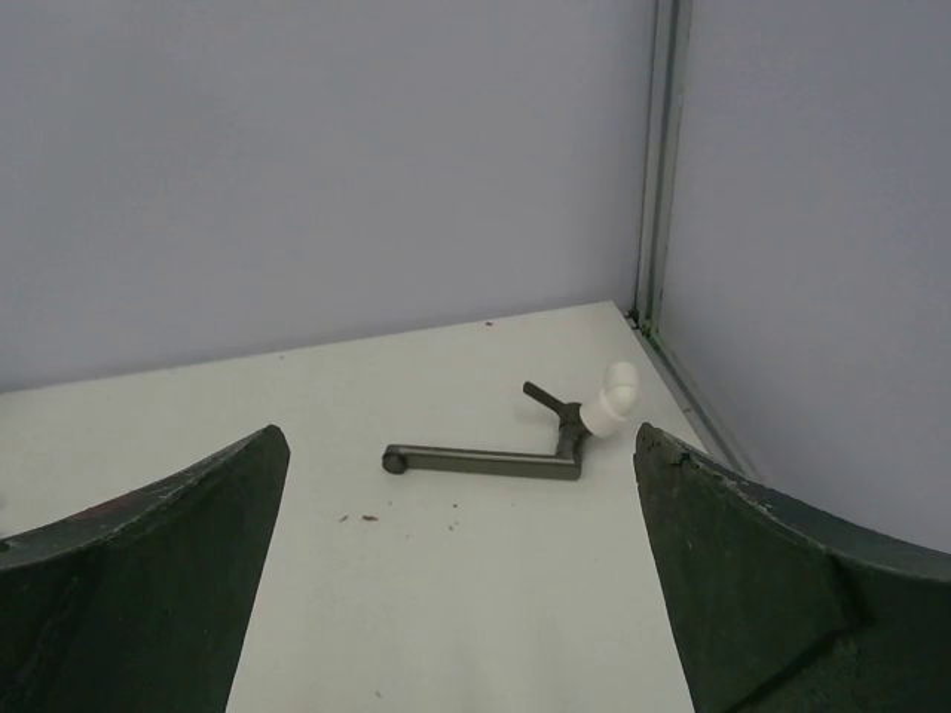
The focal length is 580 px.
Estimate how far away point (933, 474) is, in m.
0.361
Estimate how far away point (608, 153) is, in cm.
69.5
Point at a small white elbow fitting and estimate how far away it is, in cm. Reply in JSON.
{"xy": [609, 409], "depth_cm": 52.5}
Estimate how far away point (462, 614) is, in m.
0.454
